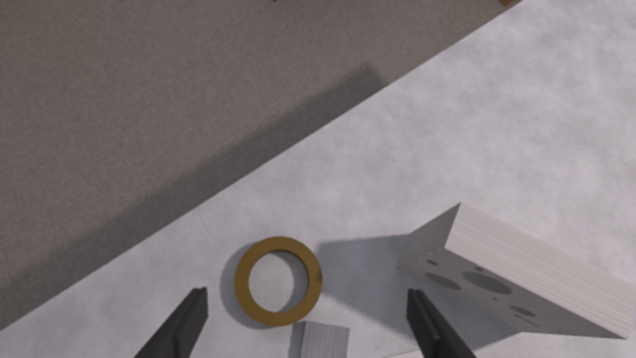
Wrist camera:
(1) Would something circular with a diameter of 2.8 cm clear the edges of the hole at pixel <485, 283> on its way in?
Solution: yep
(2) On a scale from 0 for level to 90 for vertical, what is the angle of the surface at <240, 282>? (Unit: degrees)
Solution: 0
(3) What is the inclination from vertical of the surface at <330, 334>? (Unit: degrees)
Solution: 90
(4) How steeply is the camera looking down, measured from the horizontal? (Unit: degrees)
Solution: 70
